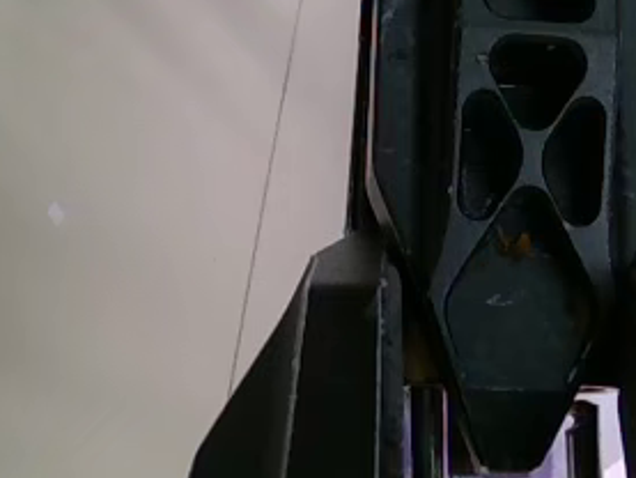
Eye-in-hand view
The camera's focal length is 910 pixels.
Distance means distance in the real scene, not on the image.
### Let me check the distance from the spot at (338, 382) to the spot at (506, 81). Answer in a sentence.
I get 36 millimeters.

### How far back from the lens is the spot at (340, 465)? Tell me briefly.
Looks like 64 millimeters.

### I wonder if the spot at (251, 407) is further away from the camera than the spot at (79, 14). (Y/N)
N

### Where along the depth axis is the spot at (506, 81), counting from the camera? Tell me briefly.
87 millimeters, roughly.

